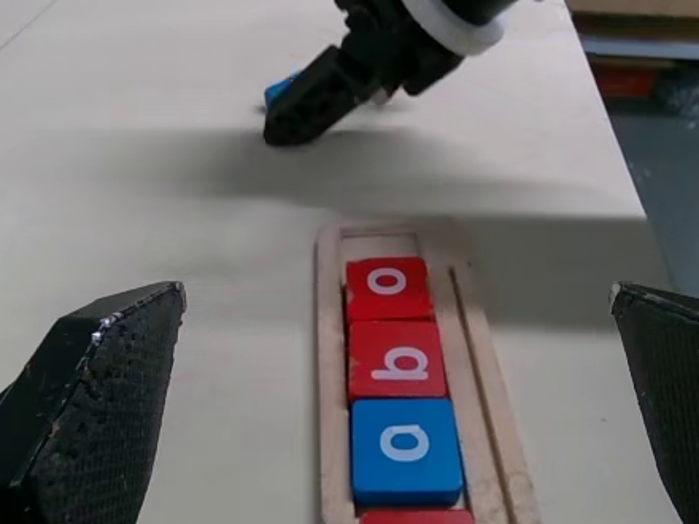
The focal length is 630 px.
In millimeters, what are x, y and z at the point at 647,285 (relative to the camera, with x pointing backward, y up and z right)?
(-248, -9, 117)

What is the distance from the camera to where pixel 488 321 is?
0.766ft

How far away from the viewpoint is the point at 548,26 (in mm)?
437

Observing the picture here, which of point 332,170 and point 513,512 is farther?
point 332,170

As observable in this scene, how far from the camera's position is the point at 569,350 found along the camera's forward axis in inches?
8.77

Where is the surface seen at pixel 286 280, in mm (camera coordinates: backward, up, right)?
(-251, -7, -25)

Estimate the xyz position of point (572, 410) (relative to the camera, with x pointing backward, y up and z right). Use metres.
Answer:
(-0.204, -0.048, 0.072)

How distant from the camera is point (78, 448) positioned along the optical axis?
6.6 centimetres

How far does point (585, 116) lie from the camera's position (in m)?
0.348

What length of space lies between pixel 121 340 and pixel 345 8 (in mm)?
244

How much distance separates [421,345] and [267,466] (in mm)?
64

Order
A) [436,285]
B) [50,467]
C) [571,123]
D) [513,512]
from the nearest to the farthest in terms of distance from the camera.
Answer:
[50,467] < [513,512] < [436,285] < [571,123]

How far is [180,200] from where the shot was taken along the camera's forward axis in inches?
11.37

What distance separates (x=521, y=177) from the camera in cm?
30.1

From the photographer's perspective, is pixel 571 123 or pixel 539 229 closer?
pixel 539 229

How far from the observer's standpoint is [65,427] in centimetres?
6.4

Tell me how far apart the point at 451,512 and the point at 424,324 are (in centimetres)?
6.7

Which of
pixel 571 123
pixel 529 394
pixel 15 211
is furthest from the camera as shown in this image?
pixel 571 123

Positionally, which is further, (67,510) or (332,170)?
(332,170)

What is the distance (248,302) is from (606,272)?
14.3 centimetres

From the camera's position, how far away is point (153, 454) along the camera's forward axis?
0.090 metres

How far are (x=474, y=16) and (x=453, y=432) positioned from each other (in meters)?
0.169

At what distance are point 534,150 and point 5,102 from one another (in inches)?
11.88
